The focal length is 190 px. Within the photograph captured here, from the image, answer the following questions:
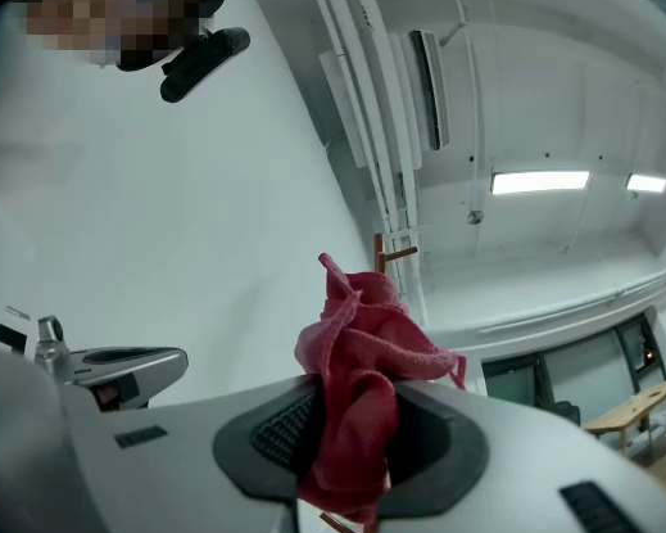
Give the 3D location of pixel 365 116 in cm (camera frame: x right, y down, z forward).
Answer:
(18.4, -96.4, 107.5)

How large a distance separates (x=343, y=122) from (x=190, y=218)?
4.085 ft

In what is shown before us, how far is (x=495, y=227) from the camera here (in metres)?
1.91

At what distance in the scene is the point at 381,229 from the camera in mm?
2145

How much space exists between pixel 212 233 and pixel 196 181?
0.11m

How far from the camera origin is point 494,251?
215.2 centimetres

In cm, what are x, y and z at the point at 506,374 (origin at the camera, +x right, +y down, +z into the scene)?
(203.6, 124.9, 155.8)

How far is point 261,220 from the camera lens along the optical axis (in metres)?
0.52

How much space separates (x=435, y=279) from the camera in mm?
2255

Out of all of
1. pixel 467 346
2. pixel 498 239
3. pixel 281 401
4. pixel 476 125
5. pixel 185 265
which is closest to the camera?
pixel 281 401

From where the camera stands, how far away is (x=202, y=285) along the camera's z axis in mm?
321

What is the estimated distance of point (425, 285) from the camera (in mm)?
2253

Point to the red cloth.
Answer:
[358, 384]

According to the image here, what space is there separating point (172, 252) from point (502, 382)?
114.43 inches

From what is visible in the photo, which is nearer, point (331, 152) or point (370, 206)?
point (331, 152)

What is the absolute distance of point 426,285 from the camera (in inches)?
88.42

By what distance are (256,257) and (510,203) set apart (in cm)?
257.5

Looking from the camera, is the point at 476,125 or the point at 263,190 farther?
the point at 476,125
